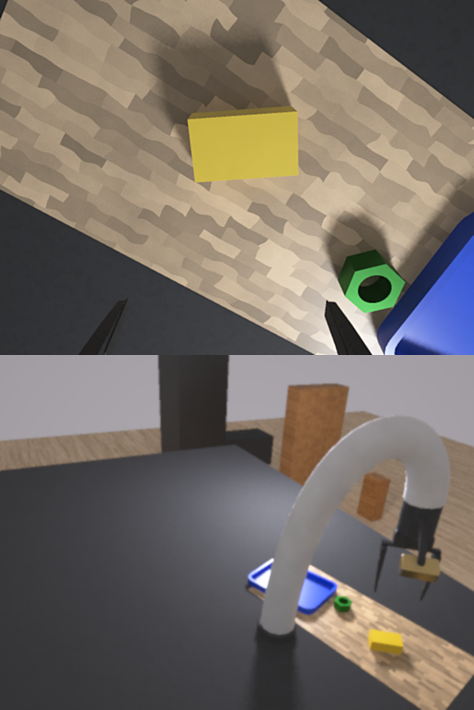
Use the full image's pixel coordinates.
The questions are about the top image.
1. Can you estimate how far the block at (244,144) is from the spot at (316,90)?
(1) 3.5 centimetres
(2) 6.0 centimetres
(2)
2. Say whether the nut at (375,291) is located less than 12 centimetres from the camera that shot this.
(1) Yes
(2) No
(2)
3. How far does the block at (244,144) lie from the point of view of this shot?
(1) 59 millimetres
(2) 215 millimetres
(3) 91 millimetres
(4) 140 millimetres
(2)
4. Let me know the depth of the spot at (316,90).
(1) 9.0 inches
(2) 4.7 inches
(1)
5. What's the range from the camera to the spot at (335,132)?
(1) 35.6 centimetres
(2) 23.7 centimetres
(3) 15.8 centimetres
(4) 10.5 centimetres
(2)
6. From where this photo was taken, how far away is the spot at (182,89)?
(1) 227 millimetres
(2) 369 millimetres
(1)
